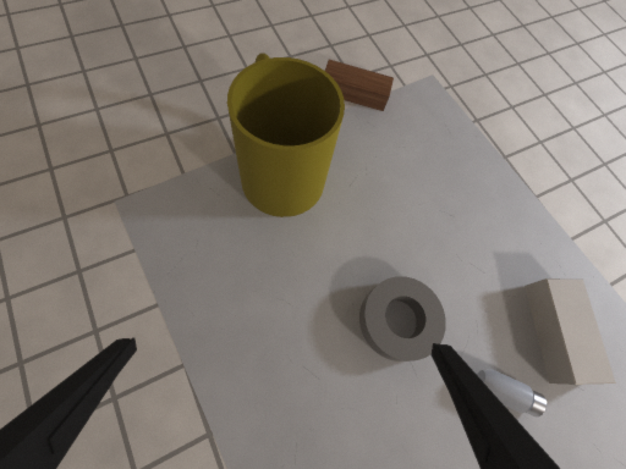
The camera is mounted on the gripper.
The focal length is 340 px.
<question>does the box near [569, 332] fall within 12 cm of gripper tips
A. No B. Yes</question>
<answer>A. No</answer>
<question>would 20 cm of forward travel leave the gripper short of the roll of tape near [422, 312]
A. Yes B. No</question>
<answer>B. No</answer>
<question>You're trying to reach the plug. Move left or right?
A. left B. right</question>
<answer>B. right</answer>
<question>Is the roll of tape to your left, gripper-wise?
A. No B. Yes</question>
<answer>A. No</answer>
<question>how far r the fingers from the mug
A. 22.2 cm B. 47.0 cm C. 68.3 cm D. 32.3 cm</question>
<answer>A. 22.2 cm</answer>
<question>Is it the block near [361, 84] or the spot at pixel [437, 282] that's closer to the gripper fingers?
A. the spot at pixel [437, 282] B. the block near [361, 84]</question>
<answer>A. the spot at pixel [437, 282]</answer>
